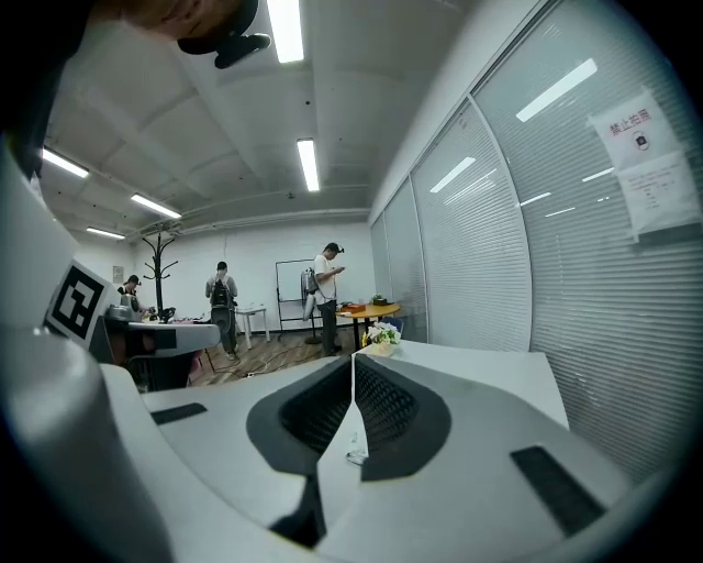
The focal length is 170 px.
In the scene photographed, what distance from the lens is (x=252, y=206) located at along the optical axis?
13.048ft

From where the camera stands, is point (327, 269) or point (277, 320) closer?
point (327, 269)

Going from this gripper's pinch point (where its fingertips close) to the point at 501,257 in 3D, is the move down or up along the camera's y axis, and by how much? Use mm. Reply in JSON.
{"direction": "up", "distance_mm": 170}

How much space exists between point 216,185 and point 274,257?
2513 mm

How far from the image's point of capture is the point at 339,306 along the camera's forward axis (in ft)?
8.638

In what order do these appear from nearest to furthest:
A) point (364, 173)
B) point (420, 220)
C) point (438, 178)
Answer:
point (438, 178), point (420, 220), point (364, 173)

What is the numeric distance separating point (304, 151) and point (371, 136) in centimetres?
142.9

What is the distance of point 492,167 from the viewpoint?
73.1cm

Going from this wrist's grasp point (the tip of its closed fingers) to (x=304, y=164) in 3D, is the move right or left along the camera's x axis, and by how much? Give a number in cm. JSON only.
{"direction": "left", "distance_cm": 68.0}

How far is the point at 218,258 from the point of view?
3.929 metres

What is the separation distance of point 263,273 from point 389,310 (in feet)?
10.998

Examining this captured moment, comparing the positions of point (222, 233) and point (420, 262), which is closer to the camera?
point (420, 262)

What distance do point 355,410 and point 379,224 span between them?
3215mm

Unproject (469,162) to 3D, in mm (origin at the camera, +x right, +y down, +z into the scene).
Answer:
(829, -814, 897)

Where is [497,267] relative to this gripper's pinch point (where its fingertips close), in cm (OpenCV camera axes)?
(91.3, -11.2, 74.7)

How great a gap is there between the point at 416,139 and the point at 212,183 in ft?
15.243

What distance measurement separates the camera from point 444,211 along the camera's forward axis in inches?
51.35

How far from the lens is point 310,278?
2.544 metres

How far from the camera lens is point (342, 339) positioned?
11.458 feet

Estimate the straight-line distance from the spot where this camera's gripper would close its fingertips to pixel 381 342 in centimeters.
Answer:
85.3

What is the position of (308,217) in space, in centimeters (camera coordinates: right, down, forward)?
(-107.0, -145.3, 384.0)

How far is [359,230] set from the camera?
167.14 inches

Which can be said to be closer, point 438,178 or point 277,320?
point 438,178

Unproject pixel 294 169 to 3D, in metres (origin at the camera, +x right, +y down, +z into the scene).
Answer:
(-1.325, -2.477, 3.359)

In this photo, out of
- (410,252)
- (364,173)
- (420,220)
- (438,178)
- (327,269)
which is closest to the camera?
(438,178)

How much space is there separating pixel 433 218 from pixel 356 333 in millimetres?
2223

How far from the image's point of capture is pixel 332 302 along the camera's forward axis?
2.583 metres
